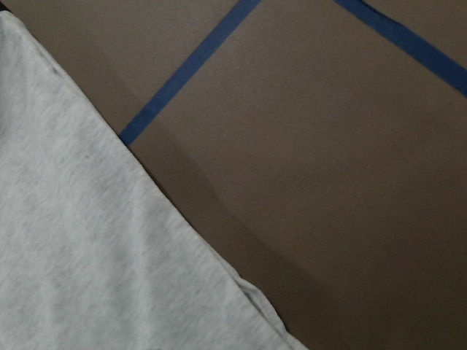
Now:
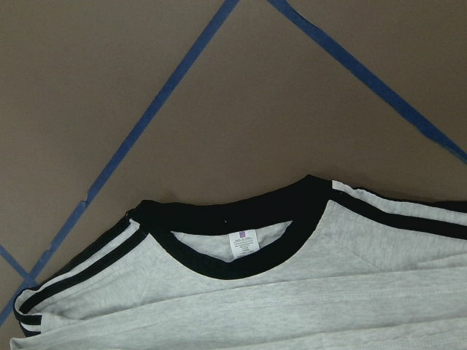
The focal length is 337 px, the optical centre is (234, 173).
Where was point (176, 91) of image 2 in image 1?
[159, 118]
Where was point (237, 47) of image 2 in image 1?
[264, 54]
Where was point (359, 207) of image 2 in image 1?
out of view
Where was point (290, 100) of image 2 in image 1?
[350, 139]
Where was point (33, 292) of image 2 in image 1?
out of view
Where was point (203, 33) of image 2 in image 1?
[211, 33]
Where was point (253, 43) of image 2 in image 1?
[290, 48]
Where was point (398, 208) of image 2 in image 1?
out of view
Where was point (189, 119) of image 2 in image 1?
[175, 163]
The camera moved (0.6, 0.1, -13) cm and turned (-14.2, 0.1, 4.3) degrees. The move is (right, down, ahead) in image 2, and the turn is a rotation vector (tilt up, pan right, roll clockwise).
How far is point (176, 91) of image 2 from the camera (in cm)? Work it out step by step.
Match in image 1: (159, 118)
Lens distortion: small
With the camera's turn undone = (159, 118) rotated by (14.2, -0.1, -4.3) degrees = (145, 33)
Shift in y = 33 - 91 = -58 px
Pixels from centre = 33 - 173 = -140 px
Depth = (focal length · move down - pixels from centre · move ahead) / shift = (337 · 0.1 - (-140) · (-13)) / (-58) = (33.7 - 1820) / (-58) = -1786.3 / (-58) = 30.8 cm
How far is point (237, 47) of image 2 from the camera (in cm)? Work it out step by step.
Match in image 1: (264, 54)
Lens distortion: small
With the camera's turn undone = (264, 54) rotated by (14.2, -0.1, -4.3) degrees = (254, -54)
Shift in y = -54 - 47 = -101 px
Pixels from centre = -54 - 173 = -227 px
Depth = (focal length · move down - pixels from centre · move ahead) / shift = (337 · 0.1 - (-227) · (-13)) / (-101) = (33.7 - 2951) / (-101) = -2917.3 / (-101) = 28.9 cm
